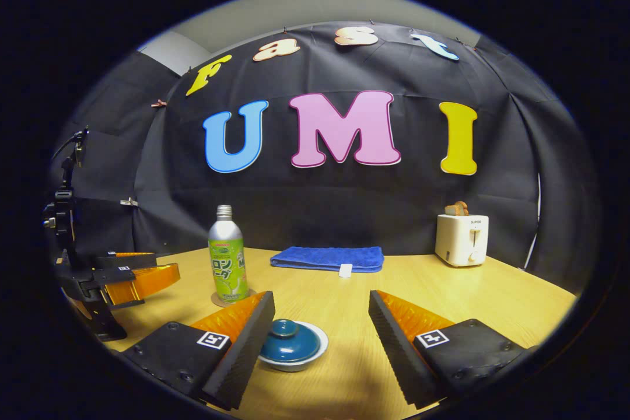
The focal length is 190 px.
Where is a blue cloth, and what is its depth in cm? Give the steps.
Position in the image: (312, 258)
Opposite edges: (270, 260), (383, 259)
Size in the image = √((383 - 270)² + (260 - 259)²) = 113 px
Real size ≈ 36.0 cm
Distance = focal length × real size / size in the image = 190 × 36.0 / 113 = 60.5 cm
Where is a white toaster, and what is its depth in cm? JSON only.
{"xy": [461, 229], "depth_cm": 40.2}
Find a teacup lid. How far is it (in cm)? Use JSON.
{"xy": [292, 340], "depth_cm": 12.9}
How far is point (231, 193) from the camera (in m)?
0.755
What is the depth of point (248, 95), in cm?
62.3
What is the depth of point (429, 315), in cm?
8.6
